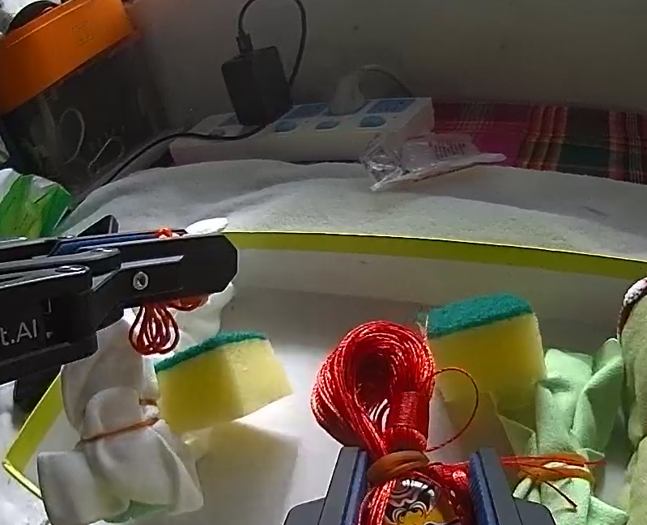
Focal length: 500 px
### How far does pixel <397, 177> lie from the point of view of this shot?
Depth: 29.8 centimetres.

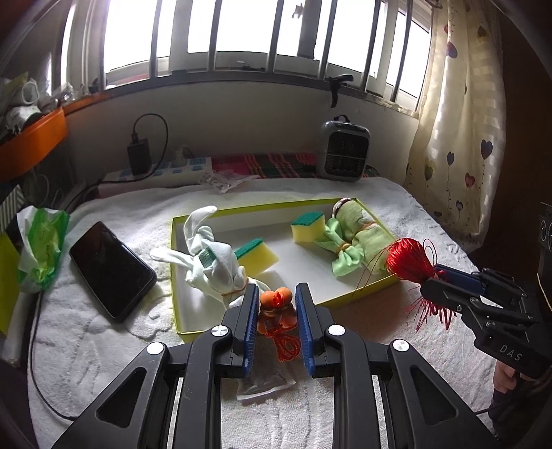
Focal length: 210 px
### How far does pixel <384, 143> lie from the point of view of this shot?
Depth: 60.0 centimetres.

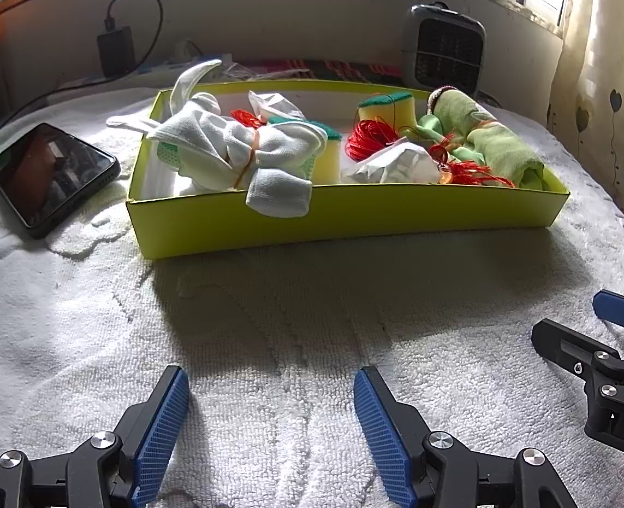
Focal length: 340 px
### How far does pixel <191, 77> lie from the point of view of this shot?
Depth: 18.8 centimetres.

